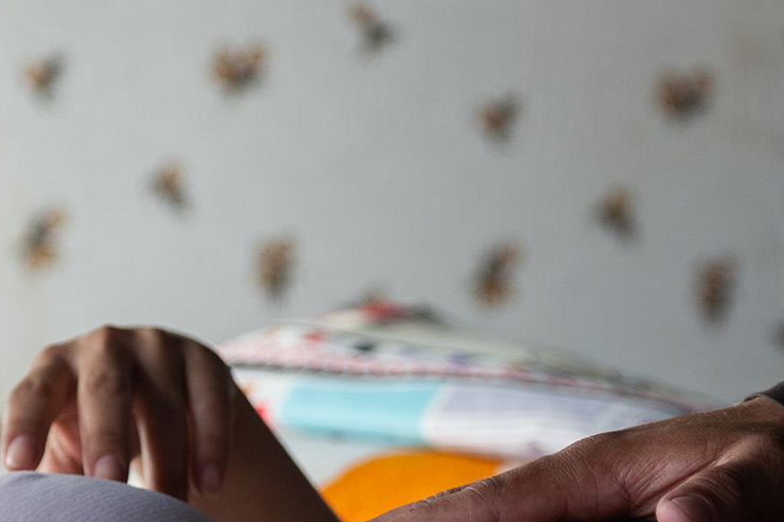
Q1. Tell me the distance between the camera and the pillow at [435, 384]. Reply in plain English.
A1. It's about 29.6 in away.

